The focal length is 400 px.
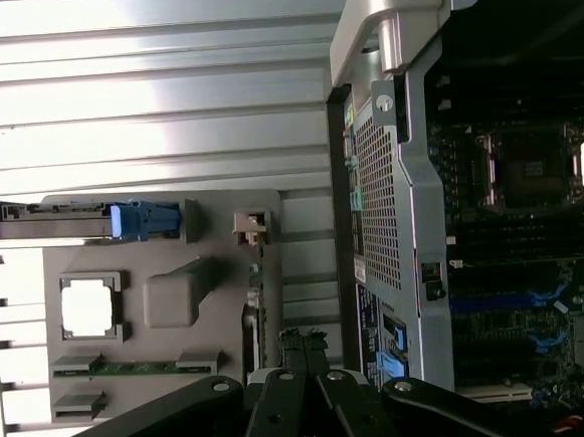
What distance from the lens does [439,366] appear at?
20.2 centimetres

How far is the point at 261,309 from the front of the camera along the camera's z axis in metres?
0.303

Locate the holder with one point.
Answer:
(162, 242)

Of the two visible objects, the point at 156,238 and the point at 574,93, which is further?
the point at 574,93

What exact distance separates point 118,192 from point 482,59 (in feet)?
1.126

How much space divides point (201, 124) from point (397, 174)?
0.210m

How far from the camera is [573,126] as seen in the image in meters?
0.358

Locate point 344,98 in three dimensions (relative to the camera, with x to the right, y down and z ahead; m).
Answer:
(0.044, -0.101, 0.340)

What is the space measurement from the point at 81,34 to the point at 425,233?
1.157 ft

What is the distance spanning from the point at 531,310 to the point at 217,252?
11.41 inches

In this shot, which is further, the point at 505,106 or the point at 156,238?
the point at 505,106

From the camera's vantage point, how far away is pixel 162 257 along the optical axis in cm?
36.1

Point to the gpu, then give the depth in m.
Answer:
(253, 311), 0.297 m

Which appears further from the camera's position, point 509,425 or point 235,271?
point 235,271

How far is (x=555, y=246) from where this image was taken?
1.174 ft

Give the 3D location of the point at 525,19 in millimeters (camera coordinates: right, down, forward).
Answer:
(151, -129, 263)

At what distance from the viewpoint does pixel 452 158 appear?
354 millimetres

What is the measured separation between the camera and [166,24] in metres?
0.363

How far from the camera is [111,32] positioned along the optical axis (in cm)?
36.1
